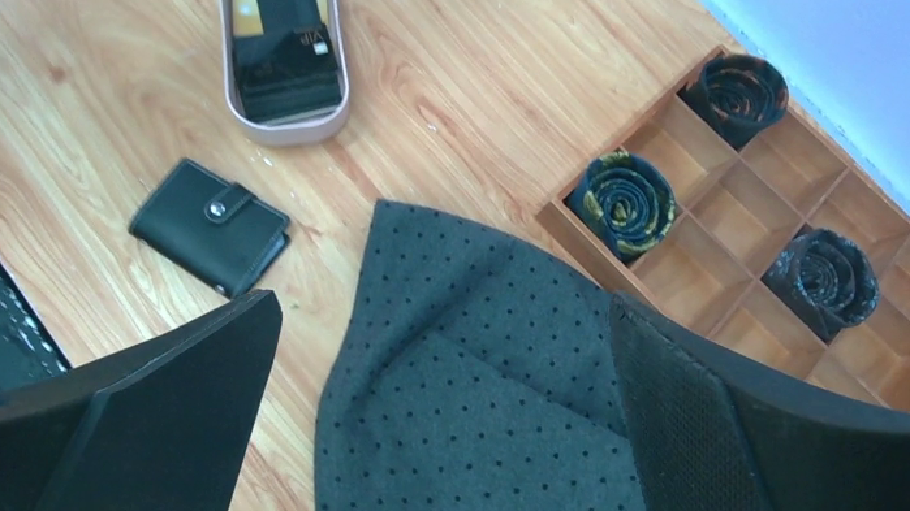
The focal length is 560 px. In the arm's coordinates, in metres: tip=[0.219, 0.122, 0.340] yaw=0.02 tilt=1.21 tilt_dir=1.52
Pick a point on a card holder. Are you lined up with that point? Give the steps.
Card holder: at (202, 221)
Going straight down, the gripper lands at: (383, 384)
Error right in the image ≈ -0.151 m
Error up in the image ≈ 0.124 m
Image right, in the arm's axes = (cos(yaw), sin(yaw)) = (cos(0.02), sin(0.02)) = (1.000, 0.020)
Image up, in the arm's axes = (-sin(yaw), cos(yaw)) = (-0.020, 1.000)
Move = error right × image right + error up × image up = -0.151 × (1.000, 0.020) + 0.124 × (-0.020, 1.000) = (-0.153, 0.121) m
Goal = tip + move = (0.219, 0.122) + (-0.153, 0.121) = (0.066, 0.243) m
Distance to move = √((-0.153)² + 0.121²) = 0.195 m
Lined up (within 0.02 m)? 0.195 ≥ 0.02, so no
